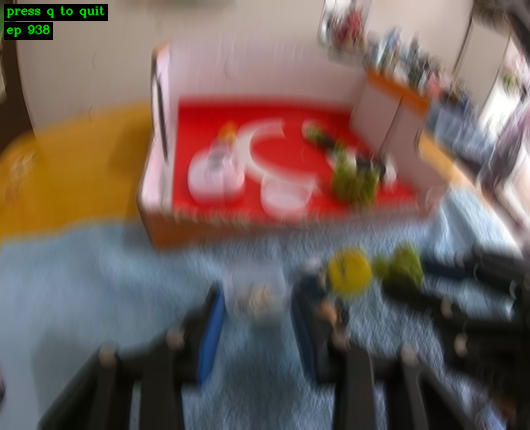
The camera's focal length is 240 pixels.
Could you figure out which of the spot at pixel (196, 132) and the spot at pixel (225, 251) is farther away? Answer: spot at pixel (196, 132)
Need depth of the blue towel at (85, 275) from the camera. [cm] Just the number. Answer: 13.0
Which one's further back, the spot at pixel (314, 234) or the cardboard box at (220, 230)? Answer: spot at pixel (314, 234)
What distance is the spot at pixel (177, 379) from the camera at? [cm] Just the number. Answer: 5.7
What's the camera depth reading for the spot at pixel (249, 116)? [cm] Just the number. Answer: 30.9
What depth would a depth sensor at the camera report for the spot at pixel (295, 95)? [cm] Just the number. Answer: 30.5
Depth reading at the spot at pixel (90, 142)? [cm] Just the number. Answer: 25.7
